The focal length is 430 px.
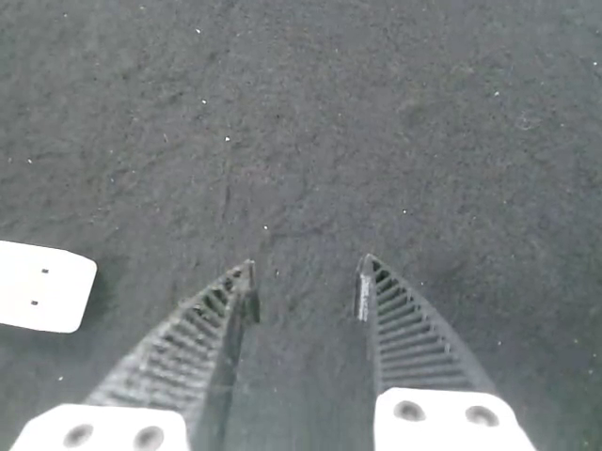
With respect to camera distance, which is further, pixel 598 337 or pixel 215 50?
pixel 215 50

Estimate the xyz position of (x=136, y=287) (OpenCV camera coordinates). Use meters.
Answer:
(-0.065, 0.028, 0.175)

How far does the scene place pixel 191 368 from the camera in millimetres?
89

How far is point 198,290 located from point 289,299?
0.121 feet

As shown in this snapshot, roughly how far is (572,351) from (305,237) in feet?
0.35

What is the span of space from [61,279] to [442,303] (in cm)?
14.2

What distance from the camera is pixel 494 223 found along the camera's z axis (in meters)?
0.17

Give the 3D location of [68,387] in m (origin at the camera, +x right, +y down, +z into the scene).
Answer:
(-0.088, 0.065, 0.165)

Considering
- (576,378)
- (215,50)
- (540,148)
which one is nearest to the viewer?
(576,378)

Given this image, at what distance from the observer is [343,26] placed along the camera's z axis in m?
0.20

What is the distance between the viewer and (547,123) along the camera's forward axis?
0.598 feet

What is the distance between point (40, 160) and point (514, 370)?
21.5 centimetres

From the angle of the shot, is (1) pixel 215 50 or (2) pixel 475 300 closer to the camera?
(2) pixel 475 300

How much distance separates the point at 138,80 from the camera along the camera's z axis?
205 mm

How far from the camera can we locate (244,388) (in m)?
0.16

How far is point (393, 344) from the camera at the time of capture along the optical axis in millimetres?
98

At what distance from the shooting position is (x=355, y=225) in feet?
0.57
